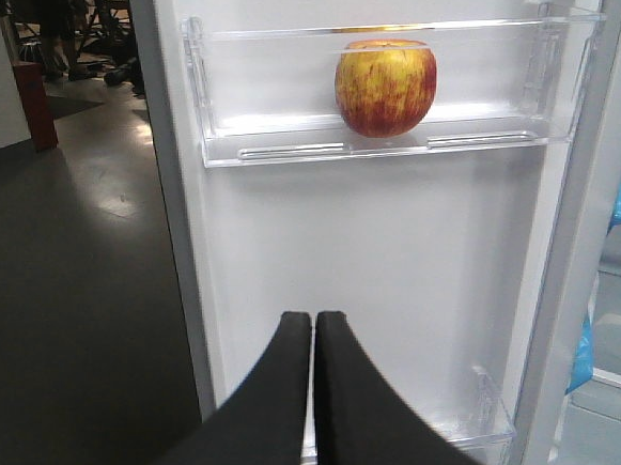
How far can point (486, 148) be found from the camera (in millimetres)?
390

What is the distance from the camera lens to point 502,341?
55.1 centimetres

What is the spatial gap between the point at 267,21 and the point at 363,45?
7.8cm

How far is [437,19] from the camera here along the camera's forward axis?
0.401m

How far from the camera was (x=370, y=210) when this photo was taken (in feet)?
1.575

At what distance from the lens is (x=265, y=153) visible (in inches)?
14.62

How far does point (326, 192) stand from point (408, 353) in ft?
0.710

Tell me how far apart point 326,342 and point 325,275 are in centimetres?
40.7

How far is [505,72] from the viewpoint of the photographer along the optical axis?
42.5 cm

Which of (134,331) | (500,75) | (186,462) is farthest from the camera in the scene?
(134,331)

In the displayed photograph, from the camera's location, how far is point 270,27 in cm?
38.8

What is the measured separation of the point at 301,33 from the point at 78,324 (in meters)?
1.626

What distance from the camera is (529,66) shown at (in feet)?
1.394

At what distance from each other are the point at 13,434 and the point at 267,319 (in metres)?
1.234

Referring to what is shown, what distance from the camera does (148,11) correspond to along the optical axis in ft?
1.145

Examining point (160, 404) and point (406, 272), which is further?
point (160, 404)

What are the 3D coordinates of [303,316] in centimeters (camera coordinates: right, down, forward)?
(-0.2, 1.9, 11.9)

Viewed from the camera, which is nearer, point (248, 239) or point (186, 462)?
point (186, 462)

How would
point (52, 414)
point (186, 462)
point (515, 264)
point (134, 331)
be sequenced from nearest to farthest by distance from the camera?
1. point (186, 462)
2. point (515, 264)
3. point (52, 414)
4. point (134, 331)

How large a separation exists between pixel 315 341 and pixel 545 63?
1.281ft

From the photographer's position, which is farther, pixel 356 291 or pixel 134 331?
pixel 134 331

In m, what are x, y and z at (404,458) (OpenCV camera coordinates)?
(0.012, 0.028, 0.066)

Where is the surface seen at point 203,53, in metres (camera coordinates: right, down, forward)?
(-0.077, -0.128, 0.379)
